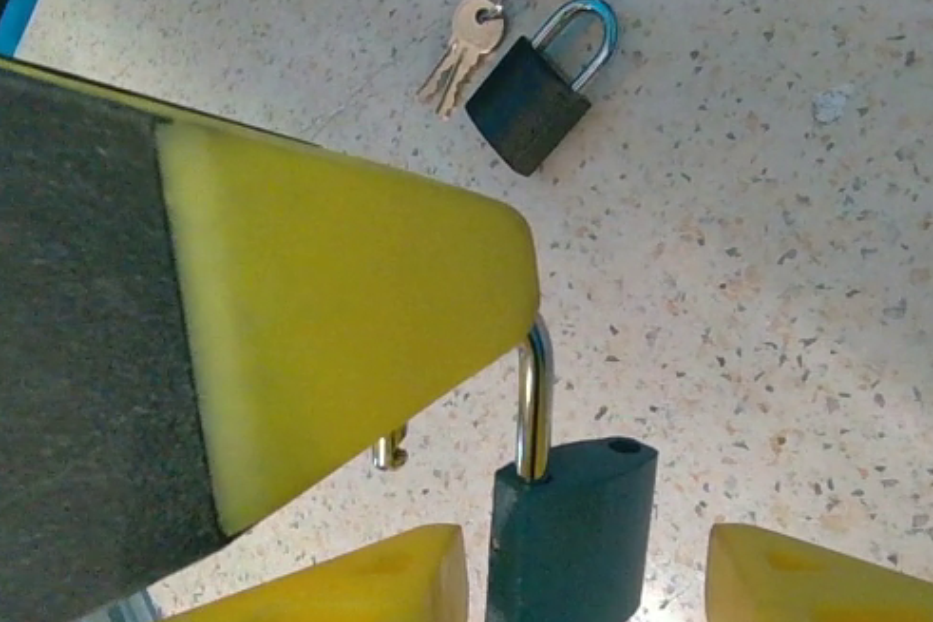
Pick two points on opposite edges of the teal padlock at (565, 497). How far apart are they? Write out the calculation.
True size ~ 2.0 cm
Opposite edges: (495, 488), (649, 508)
Size in the image = sqrt((649 - 495)**2 + (508 - 488)**2) = 155 px
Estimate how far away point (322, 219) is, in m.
0.064
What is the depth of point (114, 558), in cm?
6.0
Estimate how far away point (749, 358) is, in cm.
17.6
